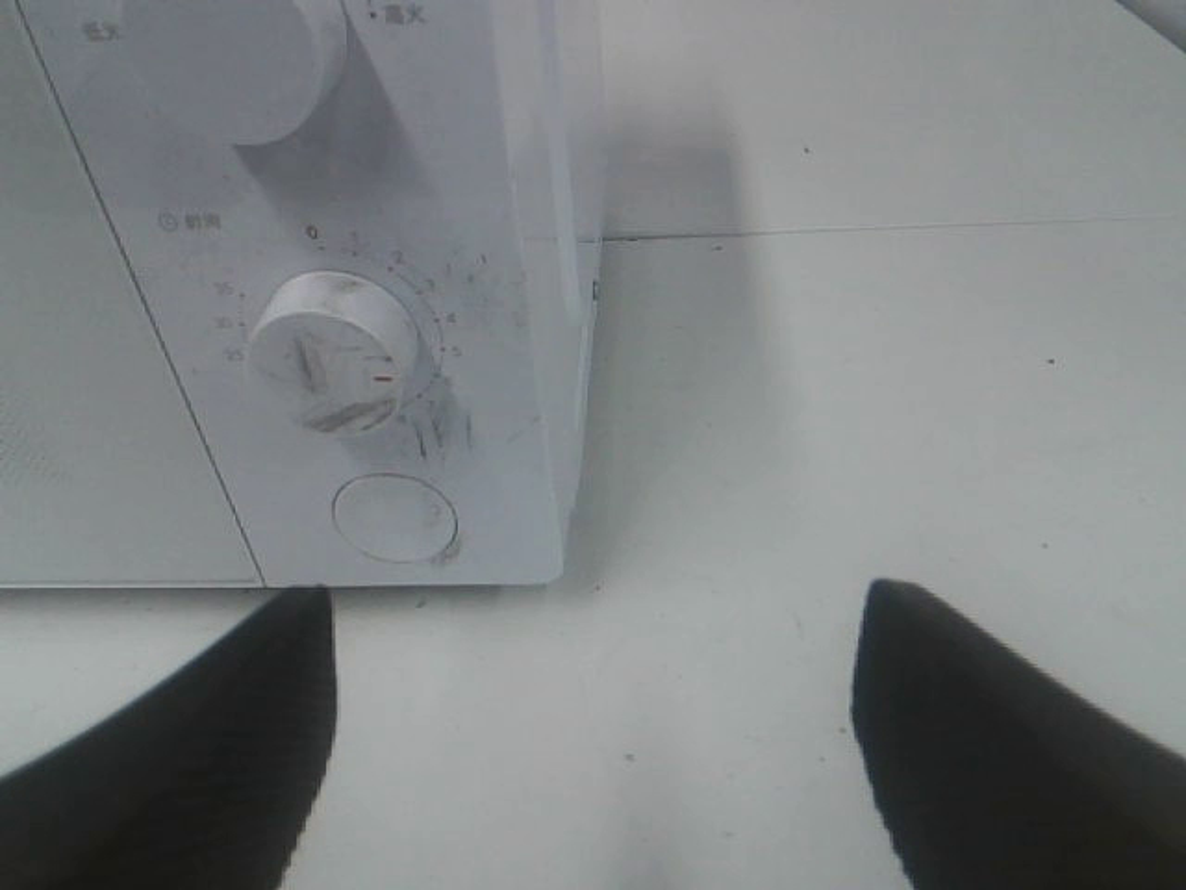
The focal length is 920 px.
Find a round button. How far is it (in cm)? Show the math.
Location: (393, 518)
Edge pixels: (334, 519), (456, 519)
Size in the image = 456 - 334 = 122 px
True size: about 3.5 cm
Distance = focal length * true size / size in the image = 920 * 3.5 / 122 = 26.4 cm
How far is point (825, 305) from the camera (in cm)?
43.1
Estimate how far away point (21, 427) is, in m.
0.253
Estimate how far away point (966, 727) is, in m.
0.092
